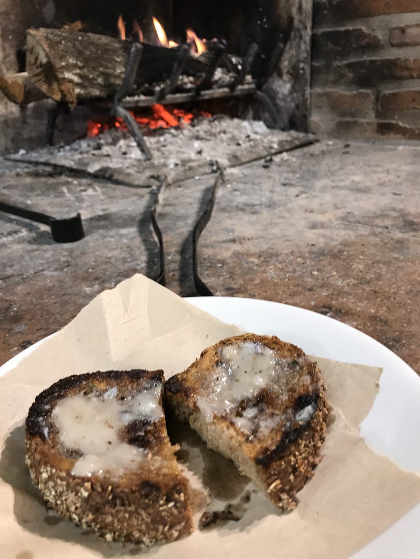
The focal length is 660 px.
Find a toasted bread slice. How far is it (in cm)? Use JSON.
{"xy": [257, 409], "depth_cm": 31.2}
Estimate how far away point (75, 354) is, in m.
0.334
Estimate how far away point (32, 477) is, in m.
0.301
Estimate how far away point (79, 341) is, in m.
0.337
